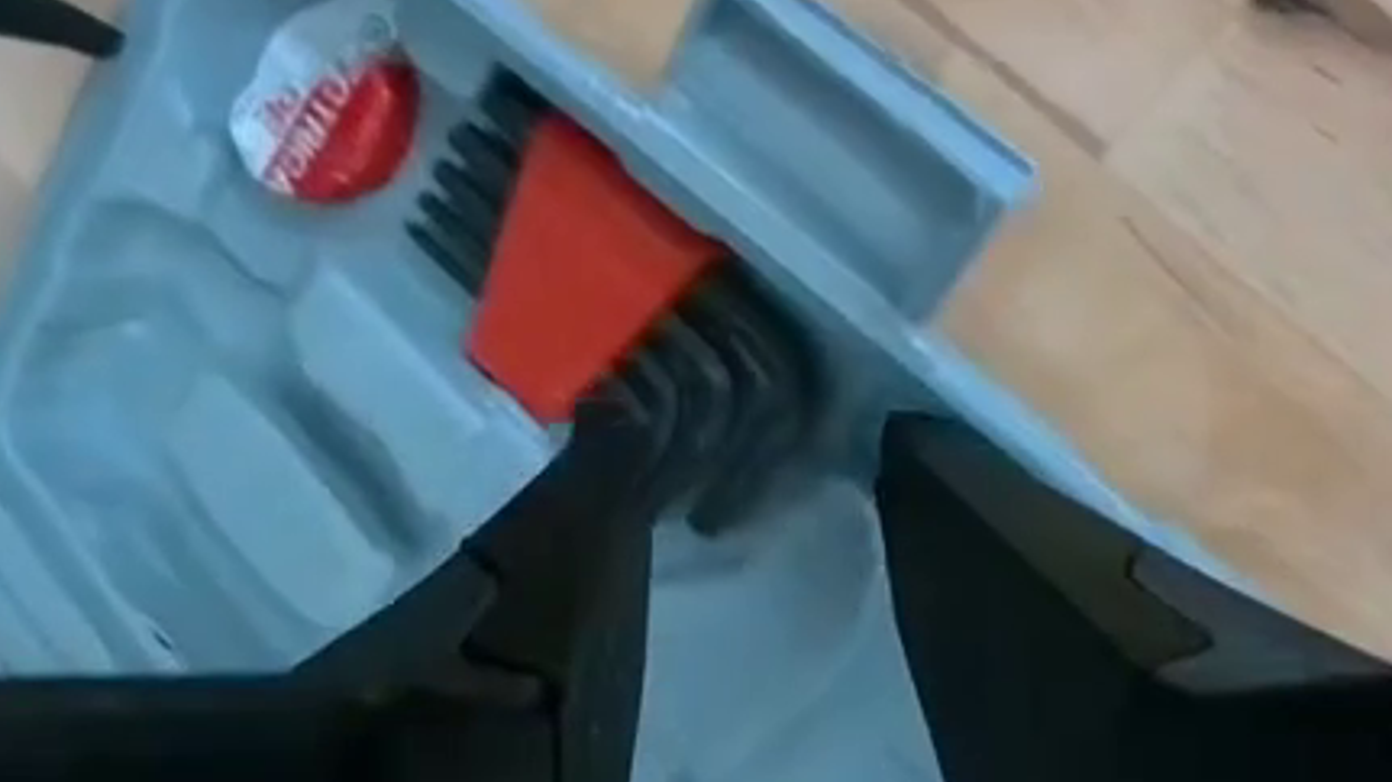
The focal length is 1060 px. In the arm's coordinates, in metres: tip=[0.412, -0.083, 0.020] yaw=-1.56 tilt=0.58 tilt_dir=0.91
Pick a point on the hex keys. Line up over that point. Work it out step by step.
Hex keys: pixel (708, 392)
Going straight down, the gripper lands at: (852, 435)
Offset right in the image ≈ -0.015 m
Offset up in the image ≈ 0.006 m
Image right, in the arm's axes = (cos(yaw), sin(yaw)) = (cos(-1.56), sin(-1.56)) = (0.011, -1.000)
Image up, in the arm's axes = (-sin(yaw), cos(yaw)) = (1.000, 0.011)
Move = offset right · image right + offset up · image up = -0.015 · (0.011, -1.000) + 0.006 · (1.000, 0.011) = (0.006, 0.015) m
Goal = tip + move = (0.412, -0.083) + (0.006, 0.015) = (0.418, -0.068) m
Distance to move = √(0.006² + 0.015²) = 0.016 m
Lined up before moving (within 0.02 m)? 0.016 < 0.02, so yes
